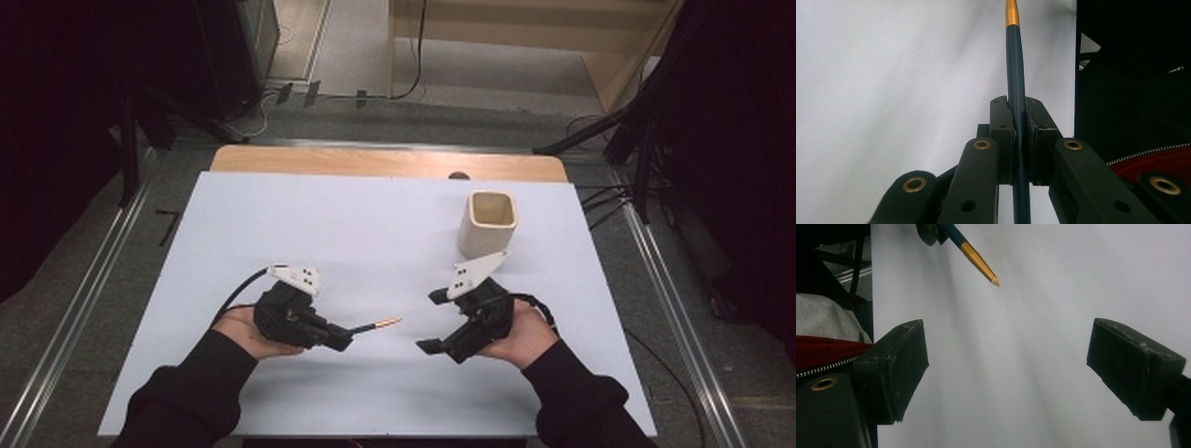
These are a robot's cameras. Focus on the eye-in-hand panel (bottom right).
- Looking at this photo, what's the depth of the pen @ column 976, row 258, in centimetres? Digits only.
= 12.1
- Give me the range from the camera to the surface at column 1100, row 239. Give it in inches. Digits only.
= 9.0
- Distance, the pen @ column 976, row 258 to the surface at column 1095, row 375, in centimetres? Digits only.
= 13.1
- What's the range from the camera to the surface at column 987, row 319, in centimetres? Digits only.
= 20.6
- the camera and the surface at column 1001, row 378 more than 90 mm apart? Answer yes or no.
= yes
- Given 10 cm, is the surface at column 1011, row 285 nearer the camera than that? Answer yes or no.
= no
